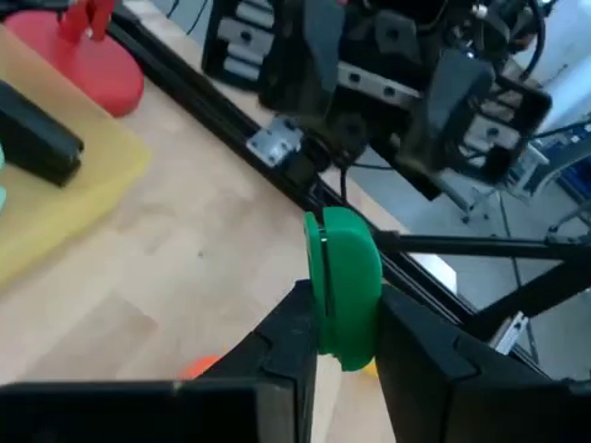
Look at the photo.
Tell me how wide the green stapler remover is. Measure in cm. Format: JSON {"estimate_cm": 1.6}
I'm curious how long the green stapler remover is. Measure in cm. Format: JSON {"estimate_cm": 4.0}
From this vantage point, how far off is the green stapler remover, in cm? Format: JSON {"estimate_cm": 9.2}
